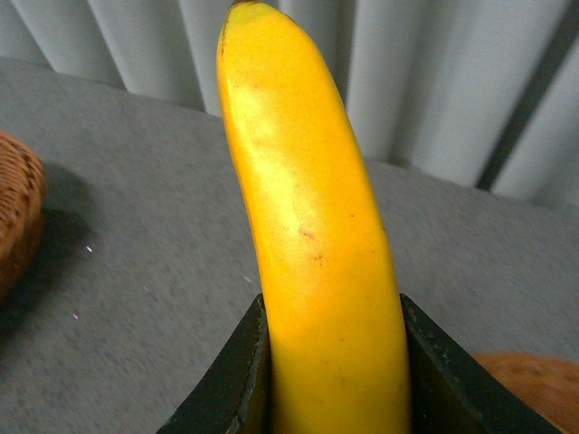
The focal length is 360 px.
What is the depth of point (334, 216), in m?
0.078
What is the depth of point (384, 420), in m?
0.072
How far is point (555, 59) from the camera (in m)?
0.285
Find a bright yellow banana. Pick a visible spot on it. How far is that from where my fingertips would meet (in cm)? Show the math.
Where the fingertips would meet: at (318, 302), depth ~ 10.0 cm
Bright yellow banana: at (308, 235), depth ~ 7.7 cm
Forward = object depth - fingertip depth = 7.7 - 10.0 = -2.3 cm
Right of the fingertips ~ -0.4 cm
Down from the fingertips ~ -1.9 cm
Straight-line distance = sqrt(forward**2 + right**2 + down**2) = sqrt((-2.3)**2 + (-0.4)**2 + (-1.9)**2) = 3.0 cm
